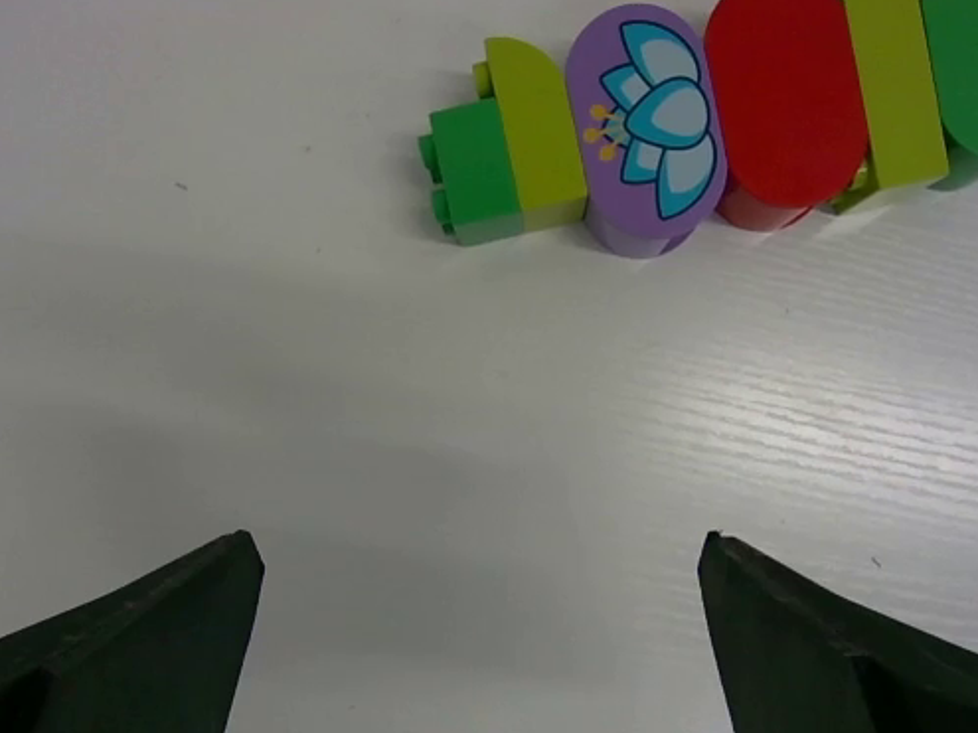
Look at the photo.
1. If you average the pixel positions of the green brick at <467, 147> and the purple lego at <637, 78>, is the result to the left or right of the green brick at <467, 147>?
Options: left | right
right
2. If you reflected this image in a mirror held along its side edge, would the reflection show the green brick at <467, 147> to the left or right of the purple lego at <637, 78>?
Options: right | left
right
